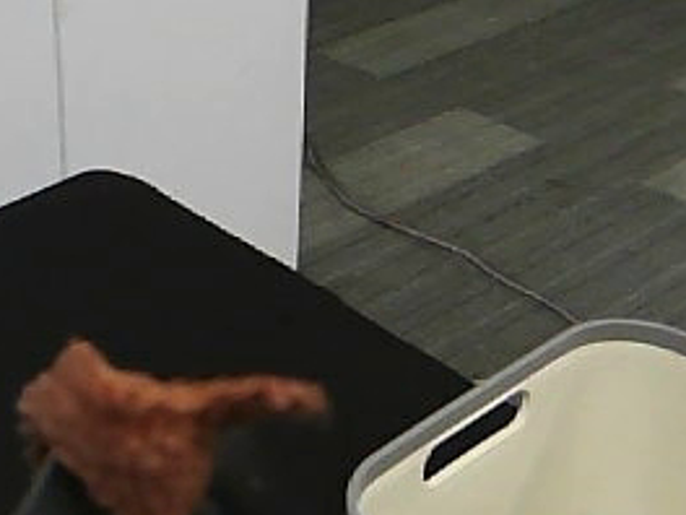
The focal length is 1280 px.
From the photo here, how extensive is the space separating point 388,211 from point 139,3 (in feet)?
4.404

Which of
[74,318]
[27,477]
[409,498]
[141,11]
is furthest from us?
[141,11]

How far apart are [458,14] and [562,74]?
17.63 inches

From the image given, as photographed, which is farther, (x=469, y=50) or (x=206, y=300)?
(x=469, y=50)

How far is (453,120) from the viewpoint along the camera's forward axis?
2969mm

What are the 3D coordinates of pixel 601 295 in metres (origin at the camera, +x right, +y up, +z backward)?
(0.449, -0.062, -2.386)

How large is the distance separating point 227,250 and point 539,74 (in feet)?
6.990

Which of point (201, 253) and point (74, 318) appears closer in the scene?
point (74, 318)

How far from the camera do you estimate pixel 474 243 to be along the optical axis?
2512 mm

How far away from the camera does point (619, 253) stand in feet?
8.232

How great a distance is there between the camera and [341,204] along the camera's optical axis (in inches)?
103.03

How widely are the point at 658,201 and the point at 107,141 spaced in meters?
1.589

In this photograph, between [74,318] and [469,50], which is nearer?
[74,318]

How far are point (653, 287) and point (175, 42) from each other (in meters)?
1.306

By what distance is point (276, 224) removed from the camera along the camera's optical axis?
1628mm

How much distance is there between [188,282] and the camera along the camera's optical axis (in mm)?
1136

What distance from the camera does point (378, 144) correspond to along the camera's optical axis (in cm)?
285.8

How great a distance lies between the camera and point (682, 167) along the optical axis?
110.69 inches

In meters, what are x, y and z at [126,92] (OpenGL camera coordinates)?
(-0.229, 0.175, -1.341)

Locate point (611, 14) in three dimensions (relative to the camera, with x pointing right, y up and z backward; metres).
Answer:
(0.711, 0.654, -3.548)

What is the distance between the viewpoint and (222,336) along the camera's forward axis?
1065mm

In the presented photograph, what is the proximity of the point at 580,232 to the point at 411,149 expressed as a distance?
44.4 centimetres

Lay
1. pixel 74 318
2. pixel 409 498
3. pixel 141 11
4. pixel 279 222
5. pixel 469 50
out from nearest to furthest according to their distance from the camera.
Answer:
pixel 409 498 → pixel 74 318 → pixel 141 11 → pixel 279 222 → pixel 469 50
